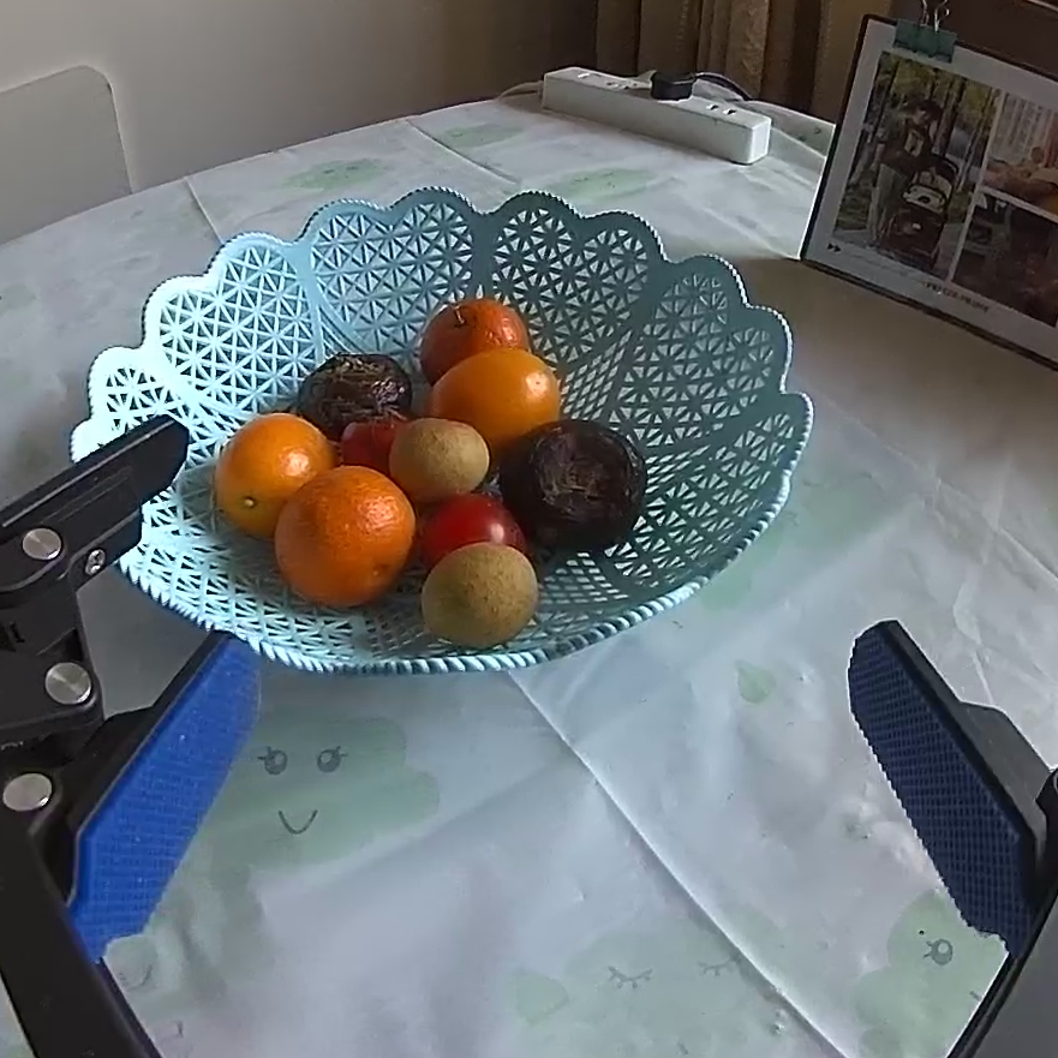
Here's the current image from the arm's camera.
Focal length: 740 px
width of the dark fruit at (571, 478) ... 4 centimeters
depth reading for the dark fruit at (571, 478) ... 21 centimeters
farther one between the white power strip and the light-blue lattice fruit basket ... the white power strip
